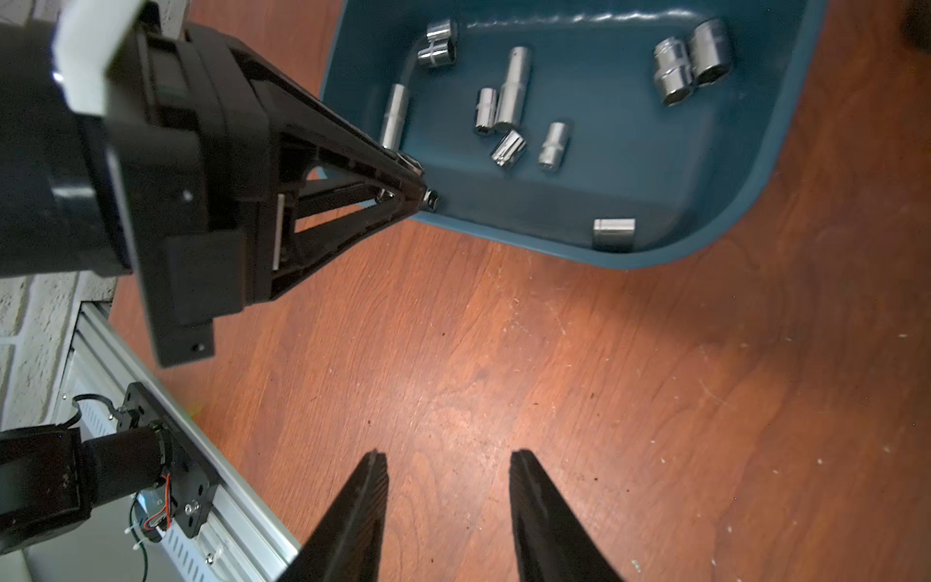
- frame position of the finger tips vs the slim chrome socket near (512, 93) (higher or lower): Lower.
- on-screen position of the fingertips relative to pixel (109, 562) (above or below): Above.
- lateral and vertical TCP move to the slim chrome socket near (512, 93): Right: 3.6 cm, up: 9.8 cm.
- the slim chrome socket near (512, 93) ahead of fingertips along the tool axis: 18.3 cm.
